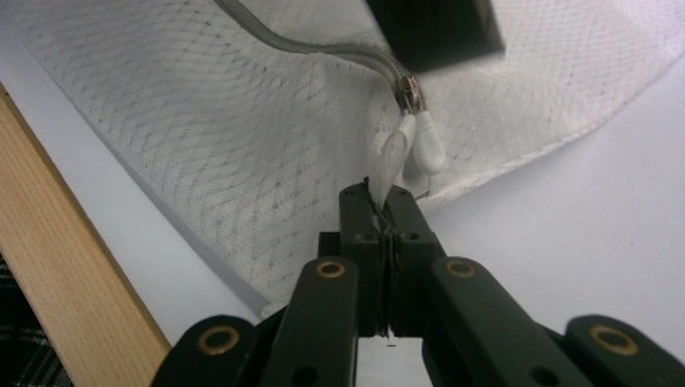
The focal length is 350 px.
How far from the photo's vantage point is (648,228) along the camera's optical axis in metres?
0.17

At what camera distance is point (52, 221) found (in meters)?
0.14

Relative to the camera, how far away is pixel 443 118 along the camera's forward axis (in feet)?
0.58

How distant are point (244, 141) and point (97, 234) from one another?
0.07 metres

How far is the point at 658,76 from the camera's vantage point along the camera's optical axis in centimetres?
22.0

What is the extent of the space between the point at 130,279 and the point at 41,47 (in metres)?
0.12

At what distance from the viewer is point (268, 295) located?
0.13 meters

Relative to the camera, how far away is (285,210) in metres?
0.14

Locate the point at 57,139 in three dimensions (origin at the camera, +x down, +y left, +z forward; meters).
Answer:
(-0.024, 0.125, 0.153)

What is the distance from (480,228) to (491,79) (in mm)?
86

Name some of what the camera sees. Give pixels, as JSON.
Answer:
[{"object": "metal zipper slider", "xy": [409, 92]}]

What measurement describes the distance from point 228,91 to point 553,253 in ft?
0.57

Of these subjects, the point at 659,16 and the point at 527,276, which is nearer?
the point at 527,276

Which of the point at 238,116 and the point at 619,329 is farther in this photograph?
the point at 238,116

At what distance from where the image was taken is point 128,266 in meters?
0.14

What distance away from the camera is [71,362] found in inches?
5.00

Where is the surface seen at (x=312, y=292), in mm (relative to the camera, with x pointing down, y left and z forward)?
(19, 5, 66)

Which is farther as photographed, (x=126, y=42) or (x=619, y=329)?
(x=126, y=42)
